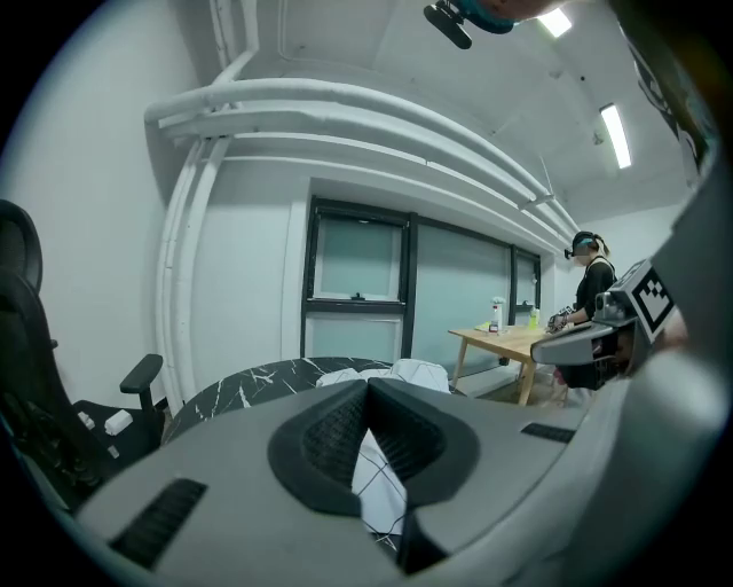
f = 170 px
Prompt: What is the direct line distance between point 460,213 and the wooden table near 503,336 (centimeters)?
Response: 109.6 centimeters

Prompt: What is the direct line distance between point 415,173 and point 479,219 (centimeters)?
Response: 77.4 centimeters

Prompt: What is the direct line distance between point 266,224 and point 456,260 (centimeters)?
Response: 175.1 centimeters

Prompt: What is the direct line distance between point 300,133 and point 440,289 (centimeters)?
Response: 172.5 centimeters

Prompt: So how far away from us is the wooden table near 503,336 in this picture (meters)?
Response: 1.042 meters

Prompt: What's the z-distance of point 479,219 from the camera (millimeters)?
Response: 1423 millimeters

